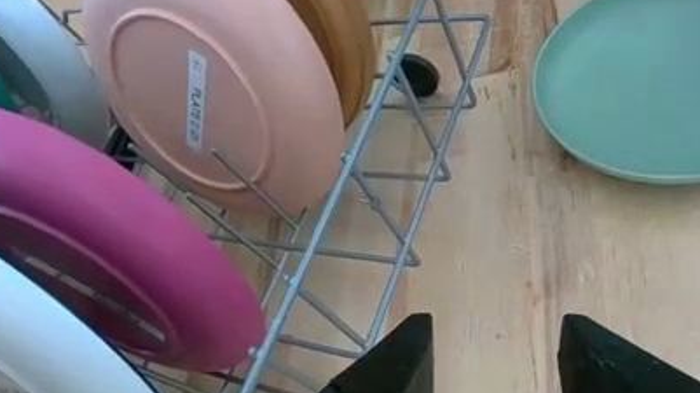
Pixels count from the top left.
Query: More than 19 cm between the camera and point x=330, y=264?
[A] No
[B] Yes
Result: B
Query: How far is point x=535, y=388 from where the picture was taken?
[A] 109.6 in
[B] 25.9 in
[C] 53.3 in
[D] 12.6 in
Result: D
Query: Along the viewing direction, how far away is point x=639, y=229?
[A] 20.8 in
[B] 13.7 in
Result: B
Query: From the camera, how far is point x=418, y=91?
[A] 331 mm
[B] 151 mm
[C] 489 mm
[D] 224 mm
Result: C
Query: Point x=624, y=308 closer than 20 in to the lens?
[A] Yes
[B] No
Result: A
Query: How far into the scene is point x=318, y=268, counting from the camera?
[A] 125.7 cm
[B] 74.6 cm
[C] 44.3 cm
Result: C
